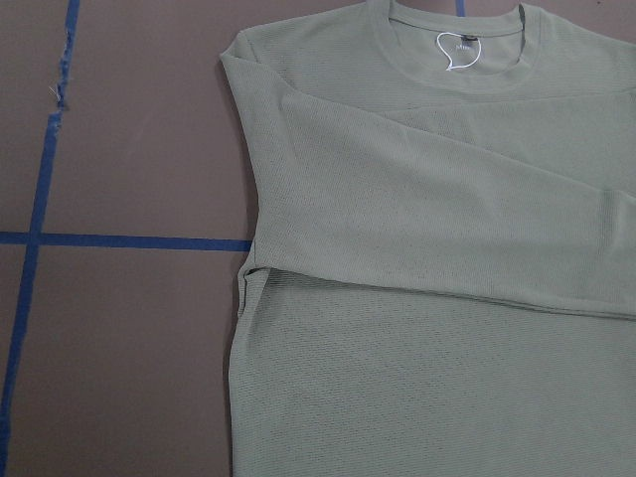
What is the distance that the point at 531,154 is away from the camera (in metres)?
0.477

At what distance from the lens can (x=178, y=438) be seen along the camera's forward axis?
13.80 inches

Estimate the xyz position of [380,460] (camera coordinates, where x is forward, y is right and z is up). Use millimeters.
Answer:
(370, 49, -176)

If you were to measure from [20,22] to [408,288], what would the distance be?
0.431 metres

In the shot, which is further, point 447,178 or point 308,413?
point 447,178

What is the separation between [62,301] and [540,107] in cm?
49.7

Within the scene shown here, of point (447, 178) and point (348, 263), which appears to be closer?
point (348, 263)

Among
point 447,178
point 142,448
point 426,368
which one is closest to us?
point 142,448

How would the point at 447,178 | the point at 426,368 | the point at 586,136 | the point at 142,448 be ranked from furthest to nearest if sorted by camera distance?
the point at 586,136 > the point at 447,178 > the point at 426,368 > the point at 142,448

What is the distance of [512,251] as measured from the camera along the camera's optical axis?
1.447ft

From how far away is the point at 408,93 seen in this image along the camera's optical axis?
0.473m

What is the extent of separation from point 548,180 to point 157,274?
1.273ft

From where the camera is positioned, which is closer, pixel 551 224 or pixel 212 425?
pixel 212 425

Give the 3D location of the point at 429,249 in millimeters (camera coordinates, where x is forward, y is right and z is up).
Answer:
(427, 103, -8)

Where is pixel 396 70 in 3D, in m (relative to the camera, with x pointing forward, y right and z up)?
(0.478, 0.080, 0.177)

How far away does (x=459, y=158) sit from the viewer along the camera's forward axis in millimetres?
460

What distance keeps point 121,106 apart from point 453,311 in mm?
351

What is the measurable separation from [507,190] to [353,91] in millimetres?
182

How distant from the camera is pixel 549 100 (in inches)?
19.72

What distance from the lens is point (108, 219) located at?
15.22 inches

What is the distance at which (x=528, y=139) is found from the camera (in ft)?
1.580

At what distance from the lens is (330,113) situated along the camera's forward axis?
45.0 centimetres

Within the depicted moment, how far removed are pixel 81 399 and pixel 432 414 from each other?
277mm
